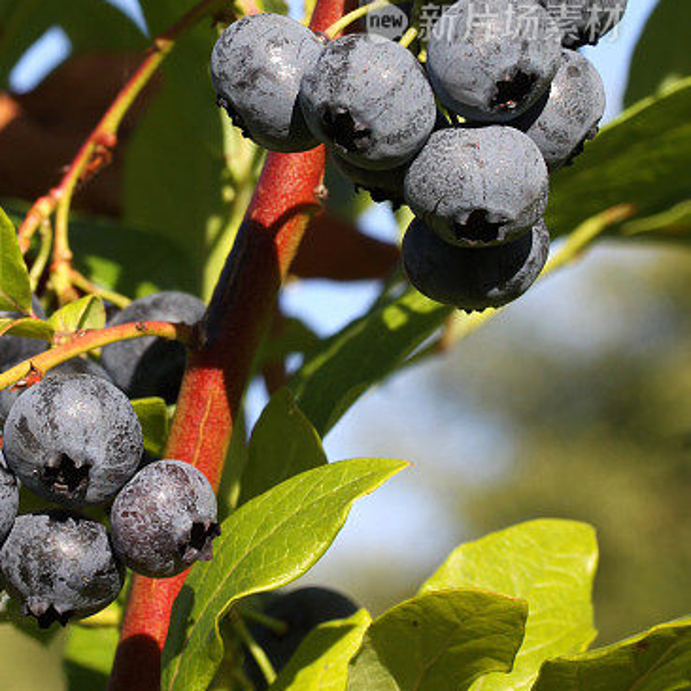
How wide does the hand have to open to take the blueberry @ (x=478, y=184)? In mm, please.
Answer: 14 millimeters
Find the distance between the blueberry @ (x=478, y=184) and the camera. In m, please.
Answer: 0.225 meters
